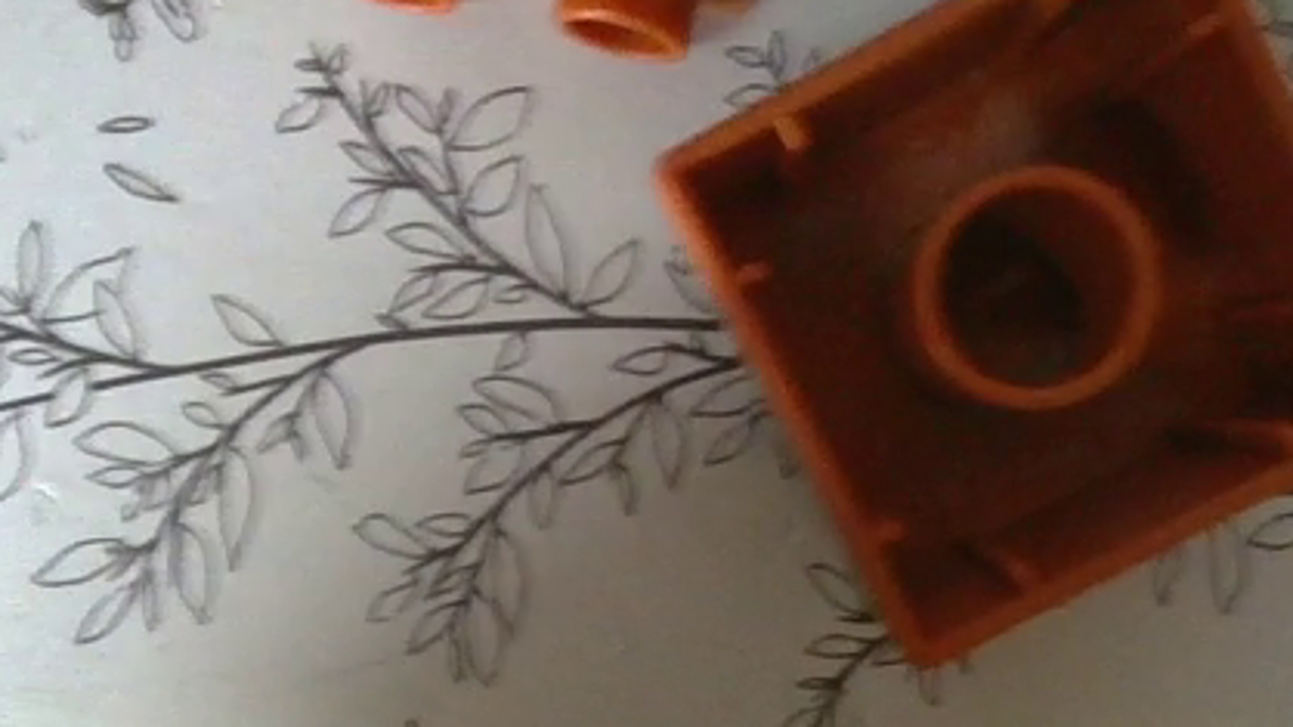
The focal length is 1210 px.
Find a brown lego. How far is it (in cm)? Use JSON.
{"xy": [1040, 267], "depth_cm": 8.1}
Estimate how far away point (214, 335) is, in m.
0.091
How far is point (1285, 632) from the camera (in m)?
0.088
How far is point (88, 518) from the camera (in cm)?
9.3
